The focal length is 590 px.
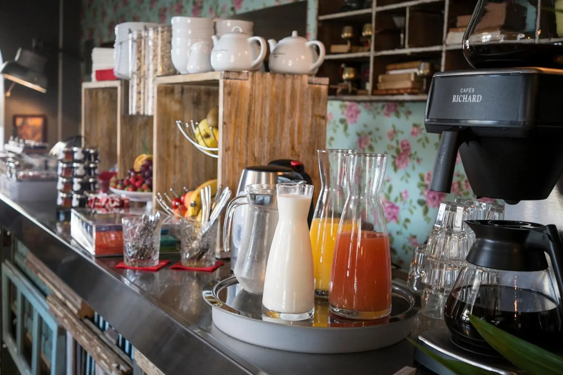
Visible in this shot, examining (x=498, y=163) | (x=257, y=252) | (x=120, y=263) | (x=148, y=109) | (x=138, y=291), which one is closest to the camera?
(x=498, y=163)

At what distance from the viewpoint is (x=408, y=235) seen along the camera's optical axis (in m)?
2.57

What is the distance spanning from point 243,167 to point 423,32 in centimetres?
109

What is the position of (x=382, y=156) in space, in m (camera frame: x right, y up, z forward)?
(0.15, 0.05, 0.89)

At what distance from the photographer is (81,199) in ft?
6.92

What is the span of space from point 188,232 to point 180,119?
60cm

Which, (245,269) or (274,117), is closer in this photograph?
(245,269)

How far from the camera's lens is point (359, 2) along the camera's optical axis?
2.45 metres

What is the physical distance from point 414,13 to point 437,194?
28.7 inches

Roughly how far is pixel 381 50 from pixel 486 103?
168 centimetres

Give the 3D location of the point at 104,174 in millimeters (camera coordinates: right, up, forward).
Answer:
(-804, 58, 2672)

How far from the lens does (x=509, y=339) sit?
521 mm

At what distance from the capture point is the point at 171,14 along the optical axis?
402 cm

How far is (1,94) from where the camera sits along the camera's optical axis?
5.16 meters

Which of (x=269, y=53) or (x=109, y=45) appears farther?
(x=109, y=45)

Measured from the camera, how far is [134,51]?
2.20 m

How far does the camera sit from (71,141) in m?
3.00

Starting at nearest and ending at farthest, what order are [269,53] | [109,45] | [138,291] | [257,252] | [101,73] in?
[257,252] < [138,291] < [269,53] < [101,73] < [109,45]

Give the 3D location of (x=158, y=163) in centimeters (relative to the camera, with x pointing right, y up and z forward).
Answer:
(-39, 7, 185)

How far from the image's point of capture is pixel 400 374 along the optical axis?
0.81 meters

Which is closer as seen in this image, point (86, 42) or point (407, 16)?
point (407, 16)

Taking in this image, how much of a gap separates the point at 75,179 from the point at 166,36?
605 millimetres

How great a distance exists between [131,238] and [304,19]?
5.84ft
